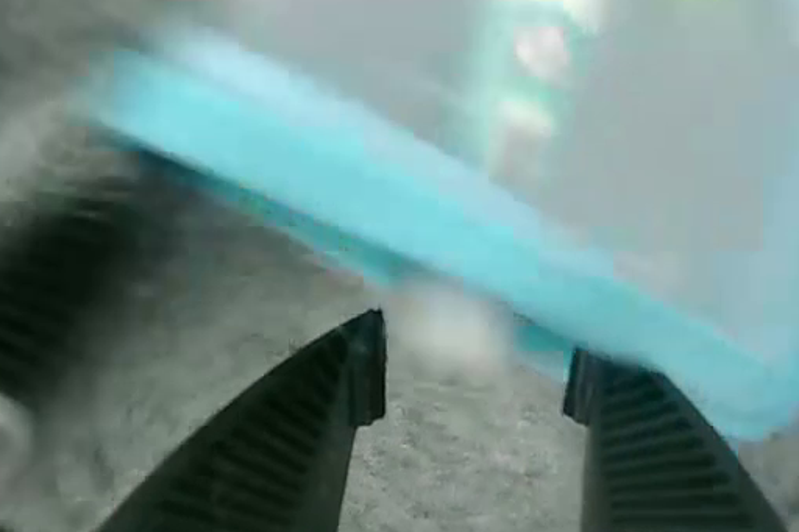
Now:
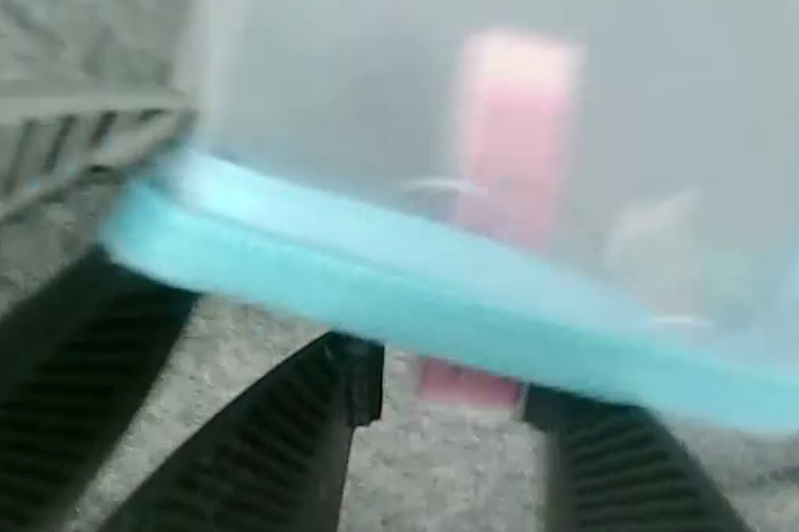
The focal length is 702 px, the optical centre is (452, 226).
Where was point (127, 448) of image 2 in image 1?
hidden
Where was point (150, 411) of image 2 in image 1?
hidden
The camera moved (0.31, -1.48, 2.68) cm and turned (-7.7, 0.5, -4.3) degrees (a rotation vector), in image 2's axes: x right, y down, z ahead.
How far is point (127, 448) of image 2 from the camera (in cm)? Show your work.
In image 1: hidden, so can't triangulate
Estimated depth ≈ 24.0 cm
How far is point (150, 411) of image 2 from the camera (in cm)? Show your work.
In image 1: hidden, so can't triangulate
Estimated depth ≈ 23.3 cm
